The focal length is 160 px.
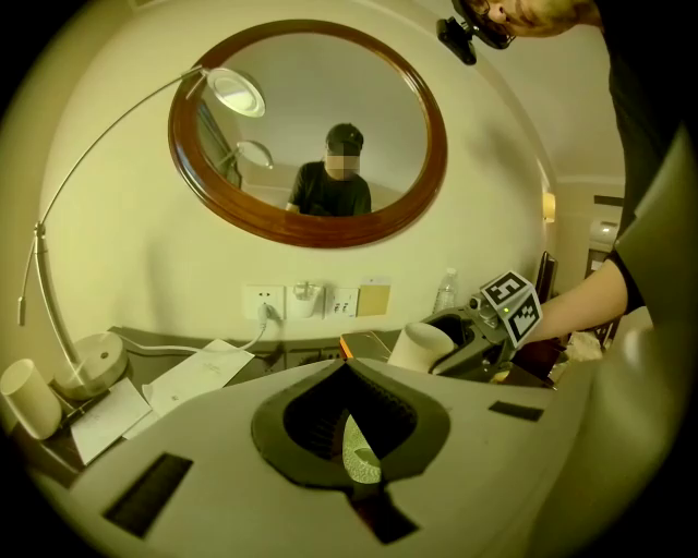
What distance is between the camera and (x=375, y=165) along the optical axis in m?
0.373

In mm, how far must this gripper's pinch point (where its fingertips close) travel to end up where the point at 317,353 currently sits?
301

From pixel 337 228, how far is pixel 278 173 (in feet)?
0.590

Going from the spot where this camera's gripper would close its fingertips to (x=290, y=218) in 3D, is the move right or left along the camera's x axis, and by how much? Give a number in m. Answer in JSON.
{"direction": "left", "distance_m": 0.120}

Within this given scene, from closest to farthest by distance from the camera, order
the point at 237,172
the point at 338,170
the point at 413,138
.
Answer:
the point at 237,172
the point at 338,170
the point at 413,138

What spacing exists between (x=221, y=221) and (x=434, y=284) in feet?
2.133

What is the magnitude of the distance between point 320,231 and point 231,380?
34.5 cm

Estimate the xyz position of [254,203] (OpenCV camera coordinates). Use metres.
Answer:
(-0.180, -0.149, 0.293)

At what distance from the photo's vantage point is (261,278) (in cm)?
35.4

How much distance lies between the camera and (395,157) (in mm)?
385

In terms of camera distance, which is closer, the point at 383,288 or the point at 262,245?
the point at 262,245

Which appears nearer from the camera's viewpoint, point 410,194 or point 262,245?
point 262,245

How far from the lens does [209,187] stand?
25.2cm

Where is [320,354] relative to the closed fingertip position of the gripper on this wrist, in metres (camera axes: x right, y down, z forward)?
(-0.065, 0.132, 0.258)

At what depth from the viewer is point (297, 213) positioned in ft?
1.087

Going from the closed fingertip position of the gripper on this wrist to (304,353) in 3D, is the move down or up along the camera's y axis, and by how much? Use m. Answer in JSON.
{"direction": "down", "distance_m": 0.127}

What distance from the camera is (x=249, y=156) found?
28.3cm

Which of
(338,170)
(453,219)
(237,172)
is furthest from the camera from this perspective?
(453,219)

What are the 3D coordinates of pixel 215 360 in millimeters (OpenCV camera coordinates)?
(-265, 172, 268)

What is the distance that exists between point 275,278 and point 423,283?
0.454 meters

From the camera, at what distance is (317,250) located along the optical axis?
384 millimetres

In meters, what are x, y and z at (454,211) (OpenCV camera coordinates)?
(0.397, -0.235, 0.508)

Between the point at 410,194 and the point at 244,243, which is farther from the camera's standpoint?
the point at 410,194

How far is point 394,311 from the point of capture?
0.502 metres

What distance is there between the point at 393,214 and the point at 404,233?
0.080m

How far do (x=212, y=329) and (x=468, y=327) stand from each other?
525mm

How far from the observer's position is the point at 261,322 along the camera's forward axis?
34.0 cm
